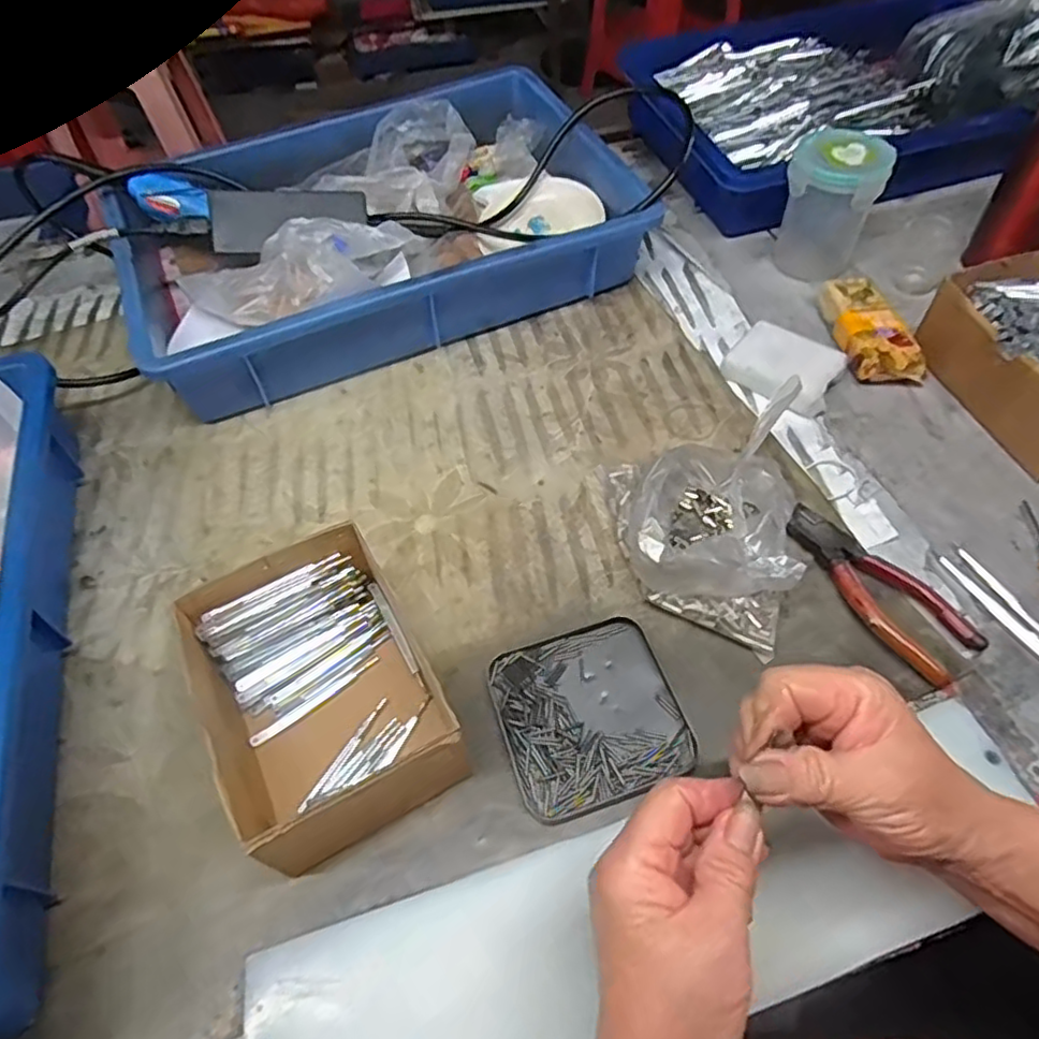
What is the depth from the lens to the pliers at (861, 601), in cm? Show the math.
Opposite edges: (787, 525), (950, 675)
Actual size across the line of sight ≈ 14.2 cm
Apparent size = √((950 − 787)² + (675 − 525)²) = 222 px
Focal length ≈ 680 px
Depth = focal length × actual size / apparent size = 680 × 14.2 / 222 = 43.5 cm
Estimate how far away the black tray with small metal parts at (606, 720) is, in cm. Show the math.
Opposite edges: (505, 748), (672, 691)
Actual size across the line of sight ≈ 10.4 cm
Apparent size = √((672 − 505)² + (748 − 691)²) = 176 px
Depth = focal length × actual size / apparent size = 680 × 10.4 / 176 = 40.2 cm
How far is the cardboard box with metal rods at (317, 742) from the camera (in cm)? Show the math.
Opposite edges: (241, 567), (375, 832)
Actual size across the line of sight ≈ 16.8 cm
Apparent size = √((375 − 241)² + (832 − 567)²) = 297 px
Depth = focal length × actual size / apparent size = 680 × 16.8 / 297 = 38.5 cm
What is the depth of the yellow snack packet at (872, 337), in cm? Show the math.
Opposite edges: (840, 278), (901, 383)
Actual size across the line of sight ≈ 10.1 cm
Apparent size = √((901 − 840)² + (383 − 278)²) = 121 px
Depth = focal length × actual size / apparent size = 680 × 10.1 / 121 = 56.8 cm
